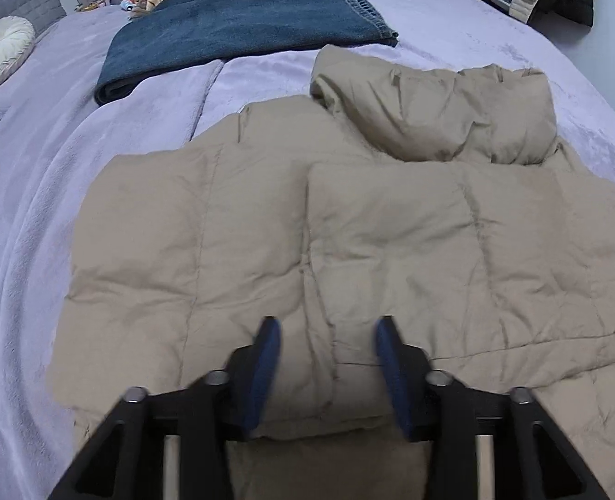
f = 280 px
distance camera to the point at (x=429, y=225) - 6 inches
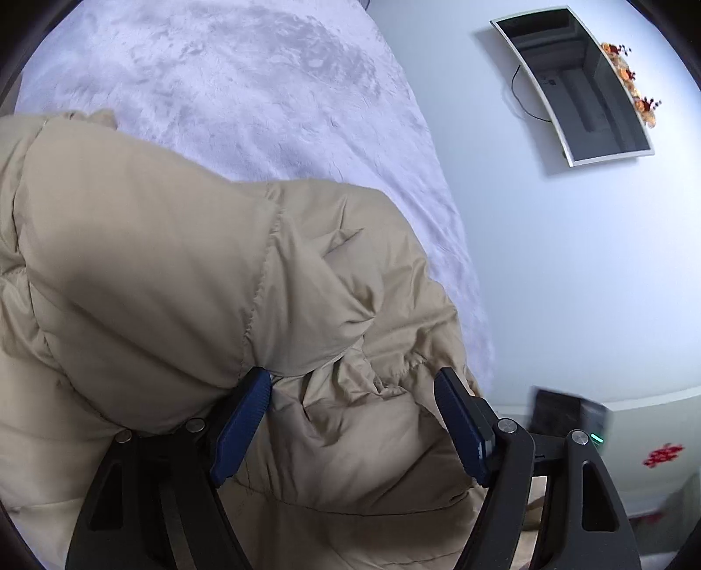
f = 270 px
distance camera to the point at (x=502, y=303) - 43 inches
